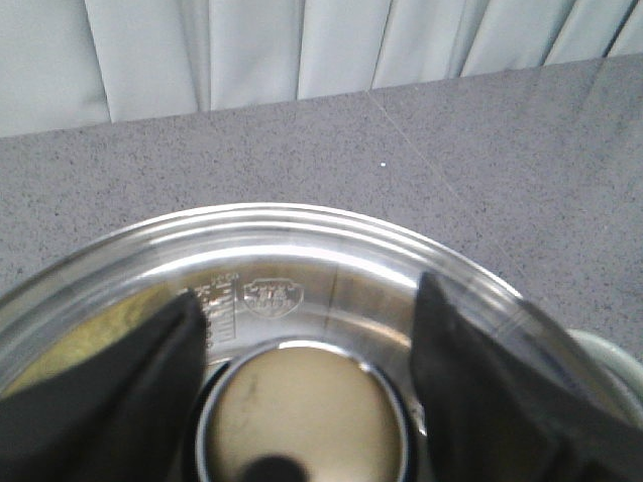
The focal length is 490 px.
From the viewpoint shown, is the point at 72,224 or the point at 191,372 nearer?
the point at 191,372

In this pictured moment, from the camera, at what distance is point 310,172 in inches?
17.79

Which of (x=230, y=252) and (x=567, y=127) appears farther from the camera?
(x=567, y=127)

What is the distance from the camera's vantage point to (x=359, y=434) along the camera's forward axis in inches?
5.39

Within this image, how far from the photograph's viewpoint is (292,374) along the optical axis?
14.5cm

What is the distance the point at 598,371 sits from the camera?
182 millimetres

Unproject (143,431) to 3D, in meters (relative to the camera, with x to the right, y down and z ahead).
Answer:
(-0.030, 0.032, 0.086)

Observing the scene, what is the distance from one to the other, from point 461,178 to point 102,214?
318 millimetres

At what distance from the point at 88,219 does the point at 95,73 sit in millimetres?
136

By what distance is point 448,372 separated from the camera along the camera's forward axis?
98 mm

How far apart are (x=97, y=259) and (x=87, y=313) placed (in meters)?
0.020

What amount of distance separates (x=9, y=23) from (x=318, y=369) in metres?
0.381

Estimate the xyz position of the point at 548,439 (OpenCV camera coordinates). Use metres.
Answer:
(0.030, 0.026, 0.068)

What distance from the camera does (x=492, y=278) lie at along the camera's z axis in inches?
7.73

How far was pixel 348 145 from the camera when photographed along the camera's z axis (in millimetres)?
487

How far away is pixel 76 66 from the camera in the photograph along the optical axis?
16.31 inches

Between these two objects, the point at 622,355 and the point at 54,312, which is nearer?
the point at 54,312
